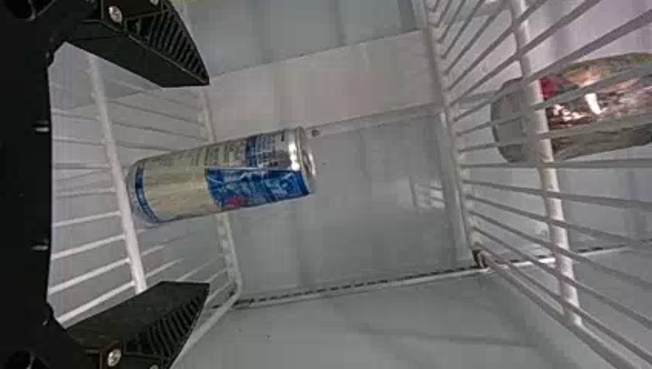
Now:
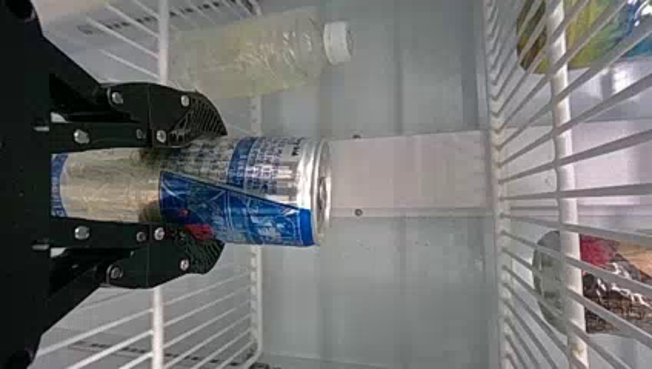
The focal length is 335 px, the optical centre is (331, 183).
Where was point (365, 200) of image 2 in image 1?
[320, 116]
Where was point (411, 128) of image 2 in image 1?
[353, 37]
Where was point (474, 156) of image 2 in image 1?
[417, 54]
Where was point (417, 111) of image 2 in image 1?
[357, 21]
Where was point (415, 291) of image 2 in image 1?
[382, 196]
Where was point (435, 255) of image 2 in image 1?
[395, 159]
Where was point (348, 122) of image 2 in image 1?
[289, 42]
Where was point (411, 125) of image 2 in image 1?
[352, 35]
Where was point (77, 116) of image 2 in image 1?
moved
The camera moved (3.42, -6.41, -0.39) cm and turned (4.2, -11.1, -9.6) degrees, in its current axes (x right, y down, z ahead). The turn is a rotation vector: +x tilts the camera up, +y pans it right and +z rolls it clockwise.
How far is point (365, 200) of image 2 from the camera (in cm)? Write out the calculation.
Same point in image 1: (320, 116)
Lens distortion: small
Without the rotation = (320, 116) rotated by (-4.2, 11.1, 9.6) degrees = (394, 145)
Shift in y = 145 - 200 = -55 px
Pixels from centre = 145 - 183 = -38 px
Depth = (focal length * move down - pixels from centre * move ahead) / shift = (335 * (-6.41) - (-38) * (-0.39)) / (-55) = (-2147.35 - 14.82) / (-55) = -2162.17 / (-55) = 39.3 cm
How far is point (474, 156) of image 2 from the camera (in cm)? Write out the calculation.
Same point in image 1: (417, 54)
Lens distortion: small
Without the rotation = (417, 54) rotated by (-4.2, 11.1, 9.6) degrees = (507, 95)
Shift in y = 95 - 156 = -61 px
Pixels from centre = 95 - 183 = -88 px
Depth = (focal length * move down - pixels from centre * move ahead) / shift = (335 * (-6.41) - (-88) * (-0.39)) / (-61) = (-2147.35 - 34.32) / (-61) = -2181.67 / (-61) = 35.8 cm
